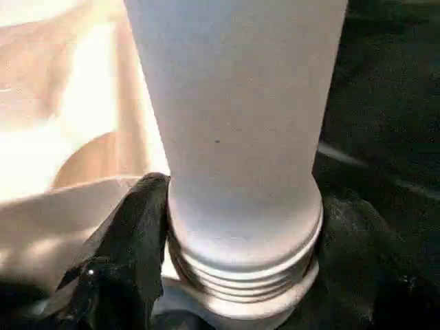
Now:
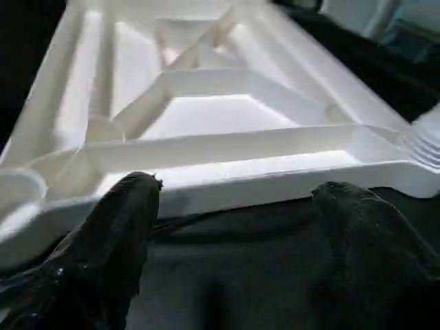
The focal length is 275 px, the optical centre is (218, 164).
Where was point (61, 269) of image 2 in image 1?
on the gripper
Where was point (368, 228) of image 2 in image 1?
on the gripper
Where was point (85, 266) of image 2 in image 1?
on the gripper
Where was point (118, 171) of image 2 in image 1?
out of view
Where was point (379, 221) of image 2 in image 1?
on the gripper
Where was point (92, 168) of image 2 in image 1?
out of view
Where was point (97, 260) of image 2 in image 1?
on the gripper
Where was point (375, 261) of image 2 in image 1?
on the gripper
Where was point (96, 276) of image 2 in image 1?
on the gripper
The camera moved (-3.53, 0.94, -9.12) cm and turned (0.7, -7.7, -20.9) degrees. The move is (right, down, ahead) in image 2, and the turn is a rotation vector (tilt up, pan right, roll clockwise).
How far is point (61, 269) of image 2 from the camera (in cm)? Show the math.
Match in image 1: it moves with the camera, so can't triangulate
Estimated depth ≈ 5.6 cm
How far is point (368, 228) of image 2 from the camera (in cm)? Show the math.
Match in image 1: it moves with the camera, so can't triangulate
Estimated depth ≈ 6.9 cm
